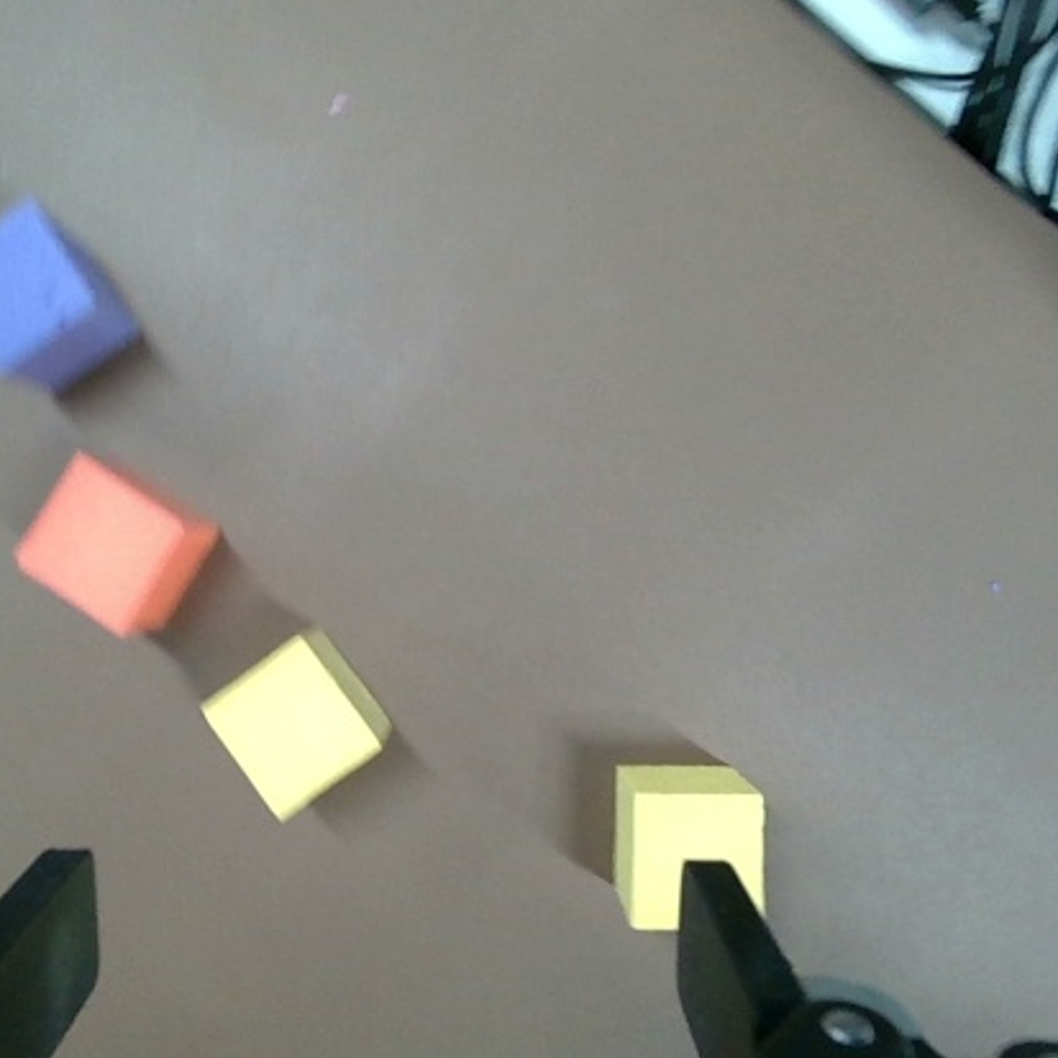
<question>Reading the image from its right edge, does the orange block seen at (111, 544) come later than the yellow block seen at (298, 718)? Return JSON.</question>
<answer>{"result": "yes"}</answer>
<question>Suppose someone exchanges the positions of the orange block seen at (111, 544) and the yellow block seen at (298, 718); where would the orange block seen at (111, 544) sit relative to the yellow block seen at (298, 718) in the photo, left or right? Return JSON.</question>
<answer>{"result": "right"}</answer>
